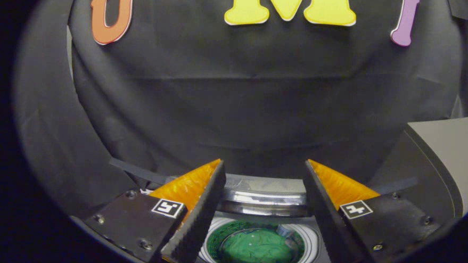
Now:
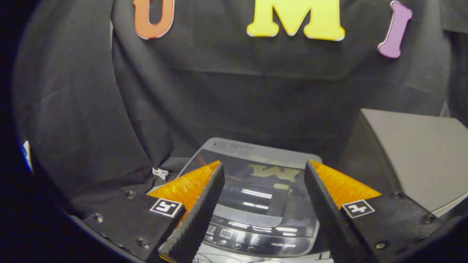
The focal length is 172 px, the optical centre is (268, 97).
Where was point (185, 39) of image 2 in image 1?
[146, 39]
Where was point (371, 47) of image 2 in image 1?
[383, 34]
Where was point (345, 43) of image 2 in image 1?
[355, 30]
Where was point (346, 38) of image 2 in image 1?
[357, 24]
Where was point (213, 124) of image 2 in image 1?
[196, 140]
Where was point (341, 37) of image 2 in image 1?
[352, 21]
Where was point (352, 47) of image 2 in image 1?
[362, 36]
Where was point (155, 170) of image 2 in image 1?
[144, 192]
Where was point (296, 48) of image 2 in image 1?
[293, 40]
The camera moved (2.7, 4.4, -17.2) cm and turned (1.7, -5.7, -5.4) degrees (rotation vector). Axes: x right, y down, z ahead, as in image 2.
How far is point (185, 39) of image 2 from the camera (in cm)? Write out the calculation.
Match in image 1: (146, 39)
Lens distortion: too large to triangulate
Depth by eye ≈ 64.9 cm
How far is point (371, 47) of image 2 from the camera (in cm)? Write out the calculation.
Match in image 1: (383, 34)
Lens distortion: too large to triangulate
Depth by eye ≈ 56.8 cm
